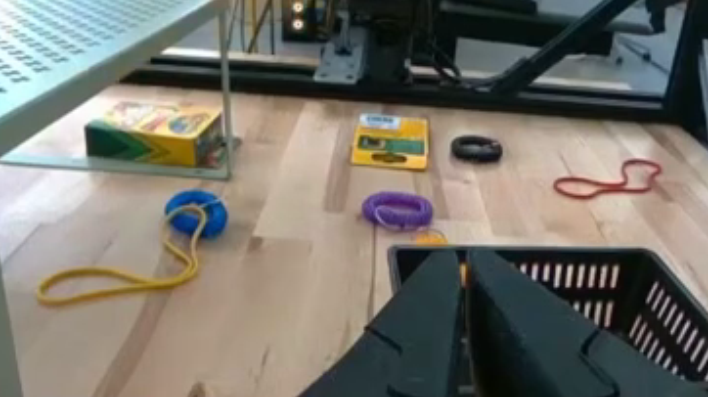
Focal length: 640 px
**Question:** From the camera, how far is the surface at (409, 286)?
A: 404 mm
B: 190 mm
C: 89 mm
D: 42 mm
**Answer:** C

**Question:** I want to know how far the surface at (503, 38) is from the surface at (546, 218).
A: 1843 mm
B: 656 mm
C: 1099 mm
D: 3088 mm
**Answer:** B

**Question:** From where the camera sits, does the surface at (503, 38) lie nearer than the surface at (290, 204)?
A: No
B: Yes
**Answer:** A

